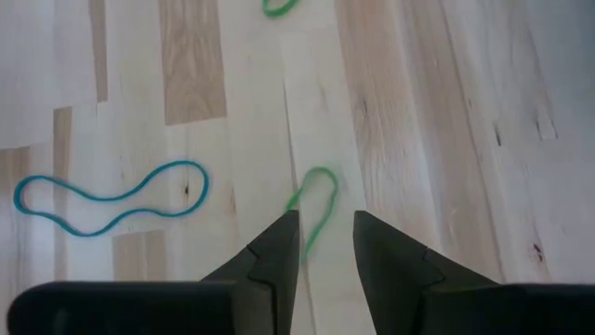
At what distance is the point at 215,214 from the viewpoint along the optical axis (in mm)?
207

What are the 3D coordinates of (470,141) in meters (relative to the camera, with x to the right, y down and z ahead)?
(0.116, -0.019, 0.201)

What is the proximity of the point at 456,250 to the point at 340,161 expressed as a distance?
94 millimetres

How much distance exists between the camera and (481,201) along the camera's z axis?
7.69 inches

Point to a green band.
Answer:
[315, 205]

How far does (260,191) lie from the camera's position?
0.679 feet

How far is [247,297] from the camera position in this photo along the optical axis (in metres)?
0.040

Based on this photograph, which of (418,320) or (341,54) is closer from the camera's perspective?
(418,320)

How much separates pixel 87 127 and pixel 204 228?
11.9cm

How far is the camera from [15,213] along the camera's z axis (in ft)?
0.714

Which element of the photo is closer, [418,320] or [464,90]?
[418,320]

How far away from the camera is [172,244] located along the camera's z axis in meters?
0.206

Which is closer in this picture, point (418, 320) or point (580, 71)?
point (418, 320)

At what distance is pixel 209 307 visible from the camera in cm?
3.6

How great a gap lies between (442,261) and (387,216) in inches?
5.27

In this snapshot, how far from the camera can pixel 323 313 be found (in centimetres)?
19.3

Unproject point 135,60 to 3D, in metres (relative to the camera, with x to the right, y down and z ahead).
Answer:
(-0.124, -0.083, 0.228)

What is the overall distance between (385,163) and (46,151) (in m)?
0.248
